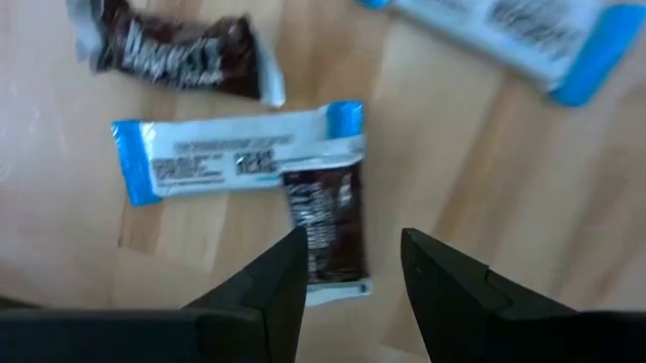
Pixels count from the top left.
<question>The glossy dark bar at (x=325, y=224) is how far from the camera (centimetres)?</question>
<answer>13 centimetres</answer>
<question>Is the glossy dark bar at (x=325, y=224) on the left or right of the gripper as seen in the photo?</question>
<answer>left</answer>
